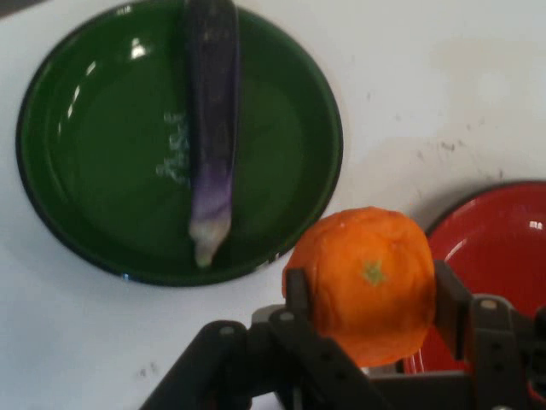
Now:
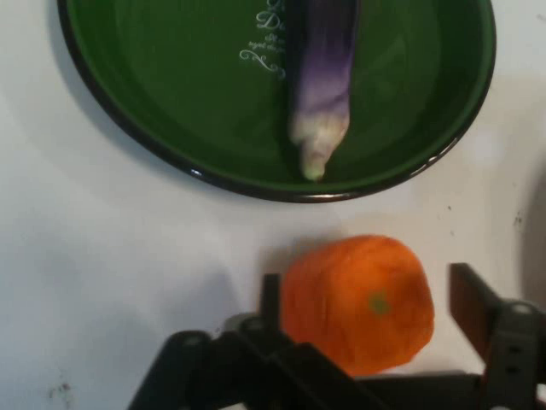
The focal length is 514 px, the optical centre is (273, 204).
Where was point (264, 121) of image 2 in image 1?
[174, 221]
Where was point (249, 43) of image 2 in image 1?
[163, 159]
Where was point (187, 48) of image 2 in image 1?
[117, 169]
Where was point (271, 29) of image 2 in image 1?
[181, 148]
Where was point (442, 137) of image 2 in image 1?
[294, 233]
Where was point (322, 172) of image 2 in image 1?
[209, 262]
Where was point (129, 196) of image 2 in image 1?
[75, 285]
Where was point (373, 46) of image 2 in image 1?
[257, 156]
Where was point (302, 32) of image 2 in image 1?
[196, 160]
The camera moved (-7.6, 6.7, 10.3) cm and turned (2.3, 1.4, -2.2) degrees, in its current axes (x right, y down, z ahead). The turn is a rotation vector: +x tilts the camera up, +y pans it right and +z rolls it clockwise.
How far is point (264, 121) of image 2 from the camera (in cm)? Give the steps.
Same point in image 1: (174, 221)
Lens distortion: small
Without the rotation = (174, 221) rotated by (-2.3, -1.4, 2.2) degrees = (160, 238)
Disparity in y = 238 - 121 = 117 px
Pixels from centre = 238 - 204 = 34 px
Depth = (focal length * move down - pixels from centre * move ahead) / disparity = (514 * 6.7 - 34 * 10.3) / 117 = (3443.8 - 350.2) / 117 = 3093.6 / 117 = 26.4 cm
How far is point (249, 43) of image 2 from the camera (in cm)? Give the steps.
Same point in image 1: (163, 159)
Lens distortion: small
Without the rotation = (163, 159) rotated by (-2.3, -1.4, 2.2) degrees = (152, 175)
Disparity in y = 175 - 43 = 132 px
Pixels from centre = 175 - 204 = -29 px
Depth = (focal length * move down - pixels from centre * move ahead) / disparity = (514 * 6.7 - (-29) * 10.3) / 132 = (3443.8 - (-298.7)) / 132 = 3742.5 / 132 = 28.4 cm
